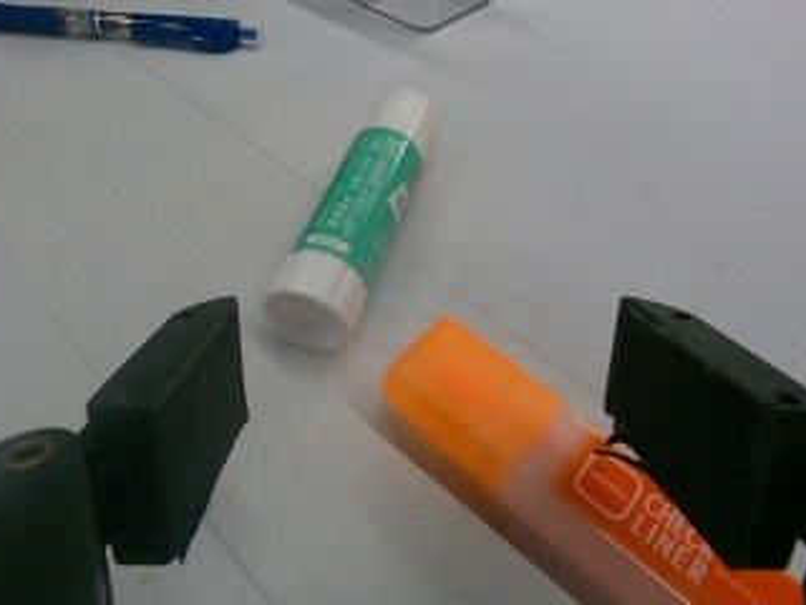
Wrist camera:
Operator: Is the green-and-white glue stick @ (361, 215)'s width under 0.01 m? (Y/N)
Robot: N
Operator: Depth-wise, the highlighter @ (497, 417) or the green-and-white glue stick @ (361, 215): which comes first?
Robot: The highlighter
